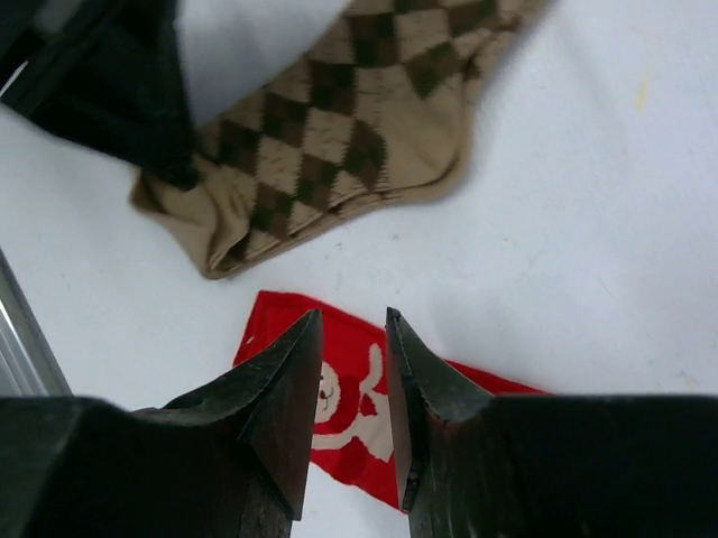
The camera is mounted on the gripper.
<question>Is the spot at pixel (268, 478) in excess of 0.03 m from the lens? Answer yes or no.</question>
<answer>Yes.</answer>
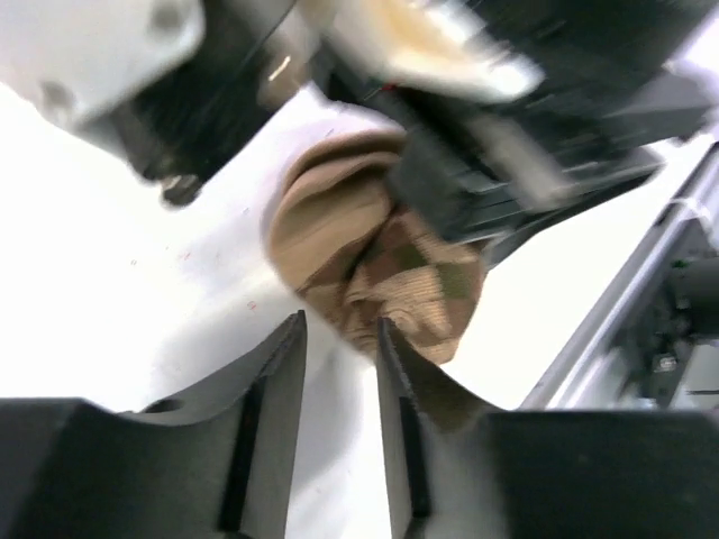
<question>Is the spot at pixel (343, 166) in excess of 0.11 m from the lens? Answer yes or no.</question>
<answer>Yes.</answer>
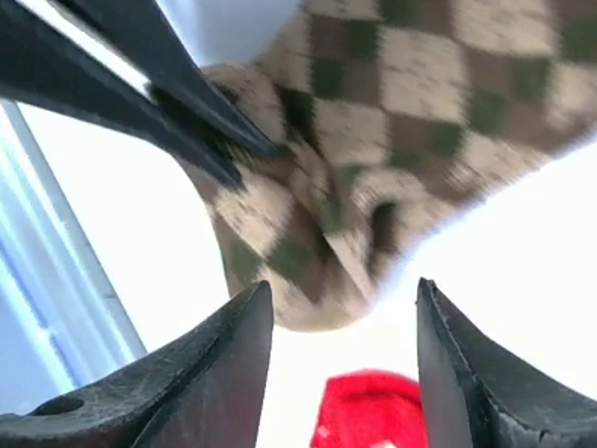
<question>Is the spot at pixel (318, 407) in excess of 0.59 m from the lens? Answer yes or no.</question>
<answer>No.</answer>
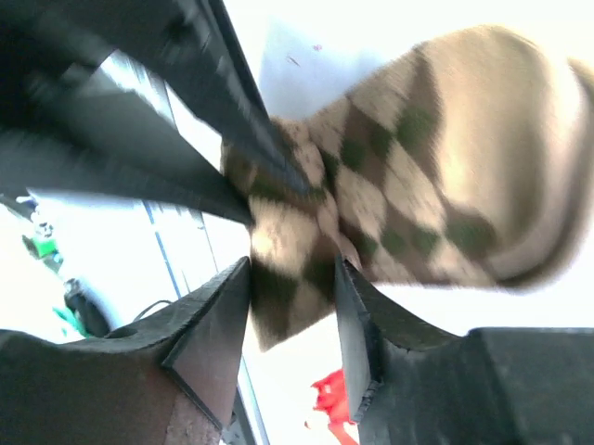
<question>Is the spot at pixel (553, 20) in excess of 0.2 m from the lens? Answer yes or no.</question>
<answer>No.</answer>
